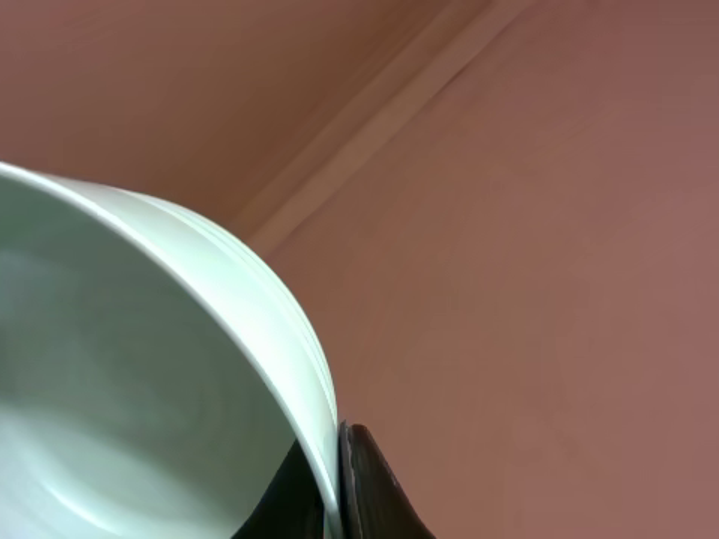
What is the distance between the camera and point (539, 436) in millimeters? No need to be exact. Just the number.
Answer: 348
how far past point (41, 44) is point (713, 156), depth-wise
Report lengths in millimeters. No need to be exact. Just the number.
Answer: 105
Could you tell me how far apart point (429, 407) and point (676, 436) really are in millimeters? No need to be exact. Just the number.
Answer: 160
